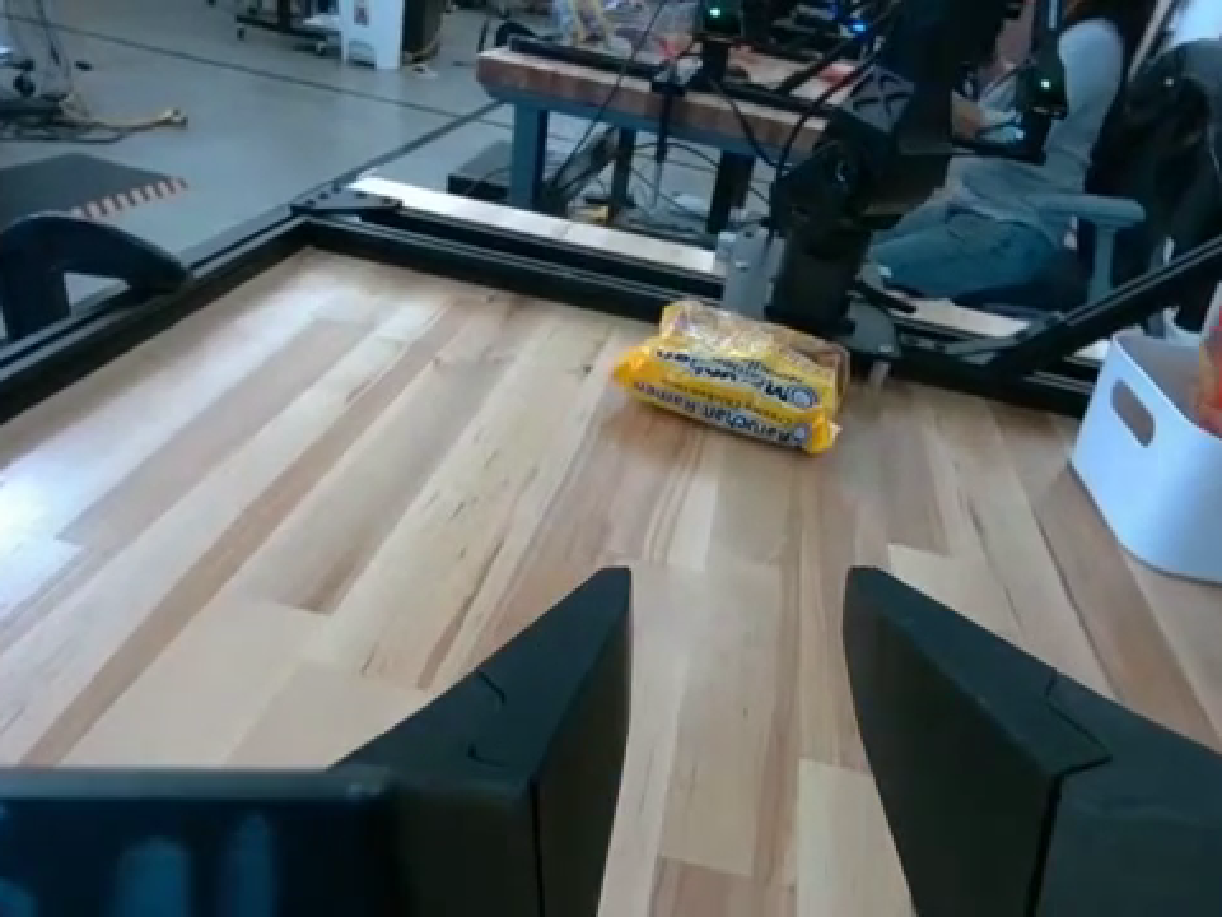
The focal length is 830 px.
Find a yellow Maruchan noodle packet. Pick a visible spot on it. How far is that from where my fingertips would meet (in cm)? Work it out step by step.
Where the fingertips would meet: pixel (751, 610), depth ≈ 11.0 cm
Yellow Maruchan noodle packet: pixel (729, 370), depth ≈ 47.1 cm
Forward = object depth - fingertip depth = 47.1 - 11.0 = 36.1 cm
Right of the fingertips ≈ 2.1 cm
Down from the fingertips ≈ -7.3 cm
Distance = sqrt(forward^2 + right^2 + down^2) = sqrt(36.1^2 + 2.1^2 + (-7.3)^2) = 36.9 cm
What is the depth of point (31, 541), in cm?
31.2
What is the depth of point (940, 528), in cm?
43.2
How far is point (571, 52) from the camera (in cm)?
162.3
